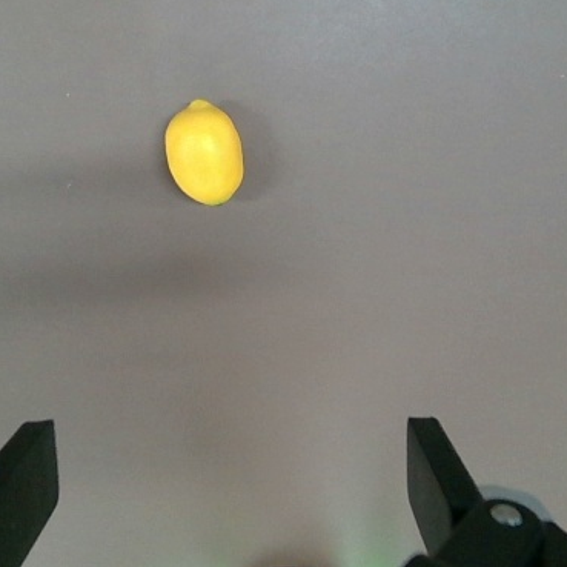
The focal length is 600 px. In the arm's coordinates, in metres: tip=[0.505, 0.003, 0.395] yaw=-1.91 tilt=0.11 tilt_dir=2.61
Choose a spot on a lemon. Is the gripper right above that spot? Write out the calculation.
Lemon: pixel (203, 149)
Where the gripper would land: (263, 183)
Error right in the picture ≈ -0.047 m
Error up in the picture ≈ 0.038 m
Picture right, in the arm's axes = (cos(yaw), sin(yaw)) = (cos(-1.91), sin(-1.91)) = (-0.333, -0.943)
Picture up, in the arm's axes = (-sin(yaw), cos(yaw)) = (0.943, -0.333)
Move = error right × picture right + error up × picture up = -0.047 × (-0.333, -0.943) + 0.038 × (0.943, -0.333) = (0.051, 0.032) m
Target = tip + move = (0.505, 0.003) + (0.051, 0.032) = (0.556, 0.035) m
Length of the move = √(0.051² + 0.032²) = 0.060 m
Lined up (within 0.02 m)? 0.060 ≥ 0.02, so no
